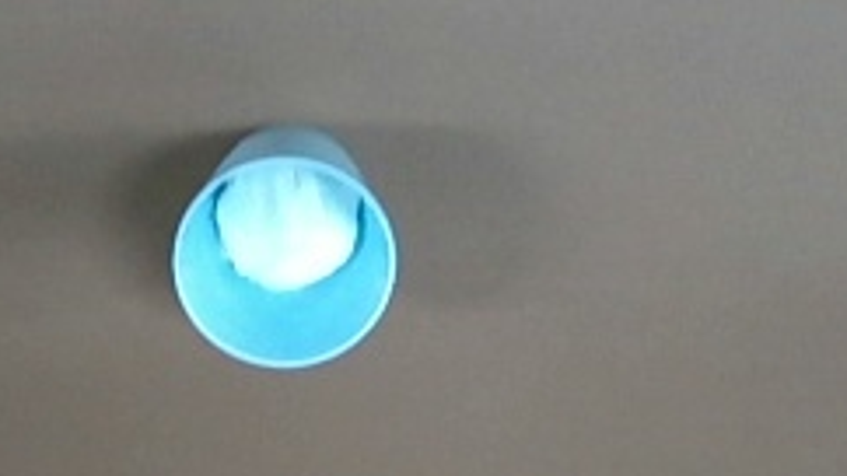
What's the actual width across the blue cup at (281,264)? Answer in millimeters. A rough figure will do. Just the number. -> 82
